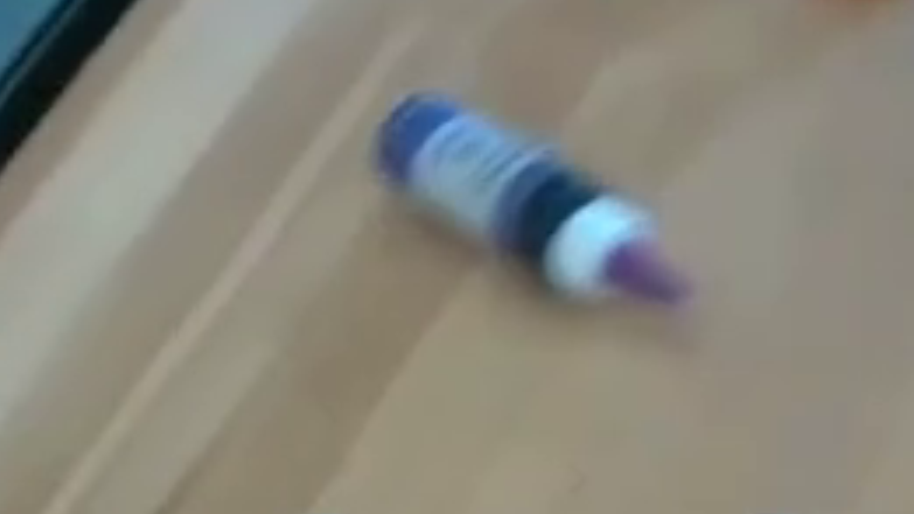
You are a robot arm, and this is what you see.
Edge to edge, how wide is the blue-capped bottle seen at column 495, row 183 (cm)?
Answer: 3.2 centimetres
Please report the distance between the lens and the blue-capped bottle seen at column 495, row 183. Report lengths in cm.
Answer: Depth: 34.7 centimetres.
